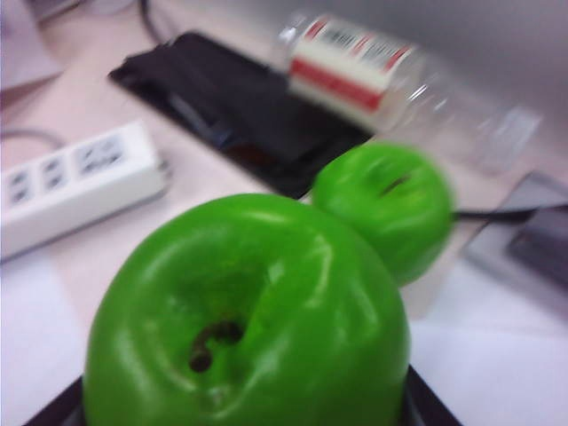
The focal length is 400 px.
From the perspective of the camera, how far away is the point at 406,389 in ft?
0.29

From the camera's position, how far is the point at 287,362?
0.238 ft

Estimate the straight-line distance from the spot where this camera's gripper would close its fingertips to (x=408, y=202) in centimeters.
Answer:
13.2

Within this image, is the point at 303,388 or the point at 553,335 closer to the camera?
the point at 303,388

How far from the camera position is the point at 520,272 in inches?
9.49

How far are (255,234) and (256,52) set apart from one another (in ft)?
1.24

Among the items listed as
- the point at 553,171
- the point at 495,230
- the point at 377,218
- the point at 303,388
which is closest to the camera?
the point at 303,388

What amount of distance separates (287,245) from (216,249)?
0.62 inches

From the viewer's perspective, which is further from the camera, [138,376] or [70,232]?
[70,232]

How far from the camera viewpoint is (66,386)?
8.88 inches

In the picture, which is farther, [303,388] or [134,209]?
[134,209]

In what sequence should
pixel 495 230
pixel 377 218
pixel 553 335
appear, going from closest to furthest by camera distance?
pixel 377 218 < pixel 553 335 < pixel 495 230

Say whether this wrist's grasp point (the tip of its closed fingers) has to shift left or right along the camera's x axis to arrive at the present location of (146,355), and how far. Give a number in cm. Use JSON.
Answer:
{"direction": "left", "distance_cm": 1.7}

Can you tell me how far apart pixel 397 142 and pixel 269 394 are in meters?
0.28

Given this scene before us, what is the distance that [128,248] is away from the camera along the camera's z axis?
0.28 metres

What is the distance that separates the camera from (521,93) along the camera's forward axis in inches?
11.21

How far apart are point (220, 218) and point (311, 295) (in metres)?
0.03

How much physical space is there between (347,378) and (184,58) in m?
0.40

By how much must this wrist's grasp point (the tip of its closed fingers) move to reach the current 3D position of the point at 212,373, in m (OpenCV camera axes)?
(-0.005, -0.008, -0.022)

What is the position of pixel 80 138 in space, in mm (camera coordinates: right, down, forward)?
(-186, -65, 361)

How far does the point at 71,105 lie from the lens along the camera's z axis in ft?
1.30

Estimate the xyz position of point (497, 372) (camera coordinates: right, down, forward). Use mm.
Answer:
(109, 84, 211)

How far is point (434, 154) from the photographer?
310 mm

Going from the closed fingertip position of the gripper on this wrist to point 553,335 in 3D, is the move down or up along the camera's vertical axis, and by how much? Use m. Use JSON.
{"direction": "down", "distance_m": 0.030}

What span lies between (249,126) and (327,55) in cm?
8.3

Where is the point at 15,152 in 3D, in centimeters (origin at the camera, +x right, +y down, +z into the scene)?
(-24.2, -5.3, 35.7)

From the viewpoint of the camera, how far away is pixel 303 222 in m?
0.09
